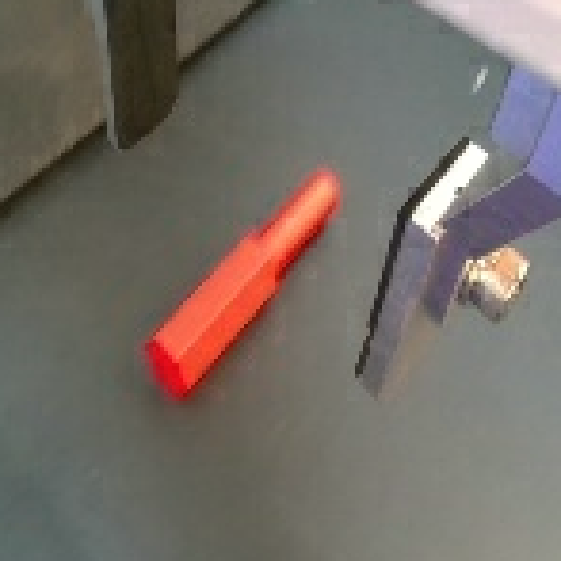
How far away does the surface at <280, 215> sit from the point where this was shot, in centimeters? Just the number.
25.6

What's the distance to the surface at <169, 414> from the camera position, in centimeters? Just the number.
22.2

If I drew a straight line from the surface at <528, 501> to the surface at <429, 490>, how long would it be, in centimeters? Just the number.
3.6

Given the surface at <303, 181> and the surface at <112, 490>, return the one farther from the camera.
surface at <303, 181>

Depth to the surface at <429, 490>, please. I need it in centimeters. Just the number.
21.9

